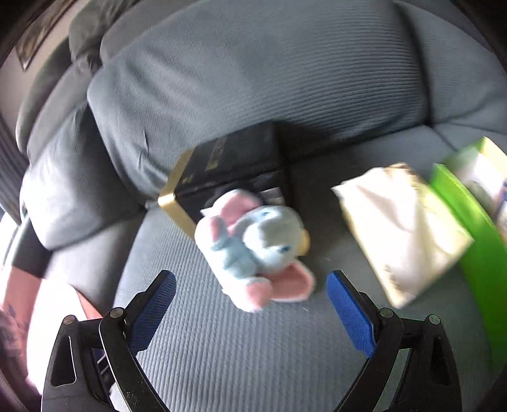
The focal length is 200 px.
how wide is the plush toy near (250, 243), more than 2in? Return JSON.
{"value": true}
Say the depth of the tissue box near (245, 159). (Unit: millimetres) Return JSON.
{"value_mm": 201}
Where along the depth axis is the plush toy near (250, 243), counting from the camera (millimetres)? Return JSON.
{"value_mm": 151}
